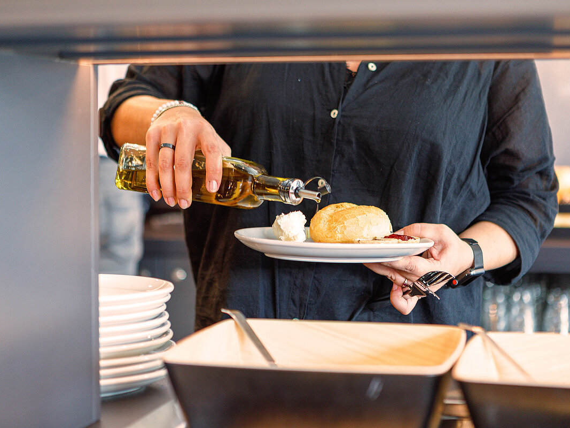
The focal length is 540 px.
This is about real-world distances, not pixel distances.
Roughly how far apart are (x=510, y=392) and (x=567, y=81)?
10.5ft

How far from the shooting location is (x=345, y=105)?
104cm

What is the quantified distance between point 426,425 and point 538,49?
1.01 feet

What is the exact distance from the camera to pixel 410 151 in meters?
1.03

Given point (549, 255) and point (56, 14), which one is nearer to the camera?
point (56, 14)

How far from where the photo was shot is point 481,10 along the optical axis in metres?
0.34

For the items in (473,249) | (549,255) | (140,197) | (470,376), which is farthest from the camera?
(140,197)

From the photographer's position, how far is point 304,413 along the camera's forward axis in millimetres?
397

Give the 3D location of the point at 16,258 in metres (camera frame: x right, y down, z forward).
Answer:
(-0.26, 0.04, 0.53)

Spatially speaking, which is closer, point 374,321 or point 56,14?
point 56,14

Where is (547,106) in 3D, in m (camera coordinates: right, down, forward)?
(1.51, -0.62, 3.12)

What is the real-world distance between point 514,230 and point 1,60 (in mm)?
905

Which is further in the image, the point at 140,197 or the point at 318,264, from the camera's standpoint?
the point at 140,197

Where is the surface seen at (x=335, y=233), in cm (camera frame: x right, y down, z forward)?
(9, 3, 94)

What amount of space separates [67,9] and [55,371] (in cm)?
37

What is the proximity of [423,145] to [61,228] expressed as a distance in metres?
0.69

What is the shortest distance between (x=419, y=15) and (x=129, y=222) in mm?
2735

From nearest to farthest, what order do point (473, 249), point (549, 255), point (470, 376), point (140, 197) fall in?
point (470, 376), point (473, 249), point (549, 255), point (140, 197)

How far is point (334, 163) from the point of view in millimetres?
1065

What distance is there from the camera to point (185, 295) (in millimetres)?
2723

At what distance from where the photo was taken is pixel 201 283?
117 centimetres

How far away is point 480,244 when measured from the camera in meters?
1.01

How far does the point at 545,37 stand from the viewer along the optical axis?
0.40 meters
